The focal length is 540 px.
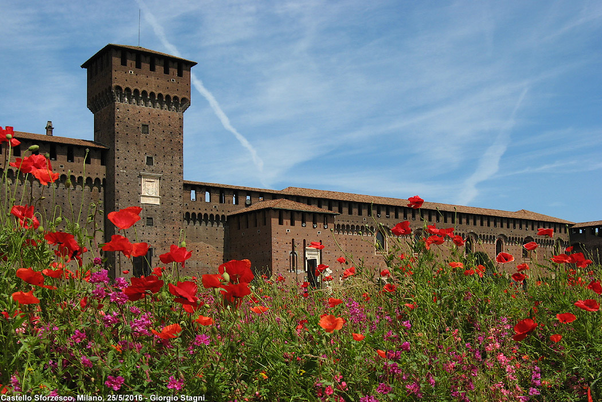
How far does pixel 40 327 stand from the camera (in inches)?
103

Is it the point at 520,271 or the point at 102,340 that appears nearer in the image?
the point at 102,340

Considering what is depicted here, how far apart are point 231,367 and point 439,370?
1.11 m

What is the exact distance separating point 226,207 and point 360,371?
2368 centimetres

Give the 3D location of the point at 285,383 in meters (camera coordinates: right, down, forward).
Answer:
(-0.07, 0.86, 2.57)

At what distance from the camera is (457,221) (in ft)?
107

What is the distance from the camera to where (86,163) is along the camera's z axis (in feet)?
74.7

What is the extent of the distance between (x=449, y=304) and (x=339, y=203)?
25.0 meters

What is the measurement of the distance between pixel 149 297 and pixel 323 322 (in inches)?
47.7

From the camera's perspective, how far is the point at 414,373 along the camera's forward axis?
2.80m

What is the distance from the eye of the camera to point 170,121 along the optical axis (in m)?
24.1

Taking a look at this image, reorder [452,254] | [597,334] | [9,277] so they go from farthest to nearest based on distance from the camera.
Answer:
[452,254], [597,334], [9,277]

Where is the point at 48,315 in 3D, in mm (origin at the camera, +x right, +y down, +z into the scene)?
(-1264, 572, 2721)

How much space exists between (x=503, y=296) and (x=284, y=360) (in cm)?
209

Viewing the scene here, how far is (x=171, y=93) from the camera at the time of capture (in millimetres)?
24125

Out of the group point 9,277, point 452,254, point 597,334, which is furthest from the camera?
point 452,254

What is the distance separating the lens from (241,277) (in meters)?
2.22

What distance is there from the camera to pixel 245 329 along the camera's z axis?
262 cm

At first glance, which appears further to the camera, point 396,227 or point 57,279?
point 396,227

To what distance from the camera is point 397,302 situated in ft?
11.9

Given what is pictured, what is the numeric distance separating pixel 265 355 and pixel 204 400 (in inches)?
13.7

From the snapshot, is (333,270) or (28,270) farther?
(333,270)

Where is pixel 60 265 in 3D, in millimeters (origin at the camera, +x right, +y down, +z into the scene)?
(-1250, 332, 2826)
